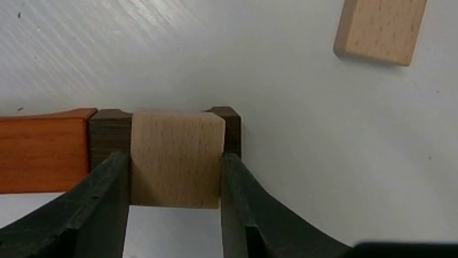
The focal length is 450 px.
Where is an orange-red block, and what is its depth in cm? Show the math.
Pixel: (10, 155)
Edge pixels: (14, 116), (16, 192)
Size in the image = sqrt((16 - 14)**2 + (192 - 116)**2) = 76 px
True size ~ 3.0 cm
Depth = focal length * true size / size in the image = 450 * 3.0 / 76 = 17.8 cm
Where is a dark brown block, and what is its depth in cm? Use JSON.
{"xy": [109, 134], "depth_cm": 17.4}
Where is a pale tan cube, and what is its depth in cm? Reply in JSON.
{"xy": [176, 155], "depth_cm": 14.3}
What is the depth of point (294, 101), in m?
0.204
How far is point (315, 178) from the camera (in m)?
0.210
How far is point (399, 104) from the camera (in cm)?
20.7
